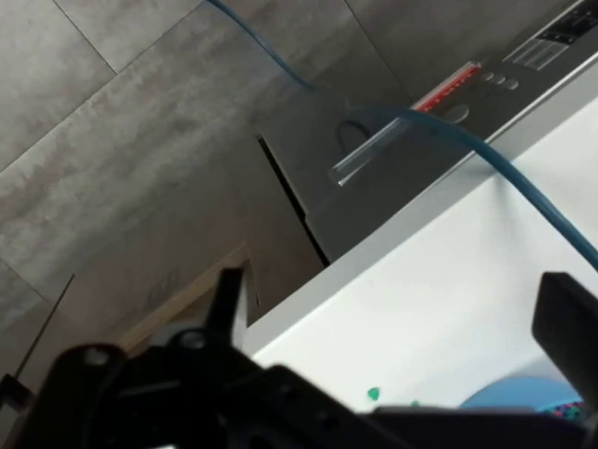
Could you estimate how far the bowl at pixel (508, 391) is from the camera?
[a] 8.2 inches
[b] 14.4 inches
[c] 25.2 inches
b

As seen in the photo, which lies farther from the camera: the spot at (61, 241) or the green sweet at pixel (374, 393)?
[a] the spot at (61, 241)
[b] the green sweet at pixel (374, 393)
a

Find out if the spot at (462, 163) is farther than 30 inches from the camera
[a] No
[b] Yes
a

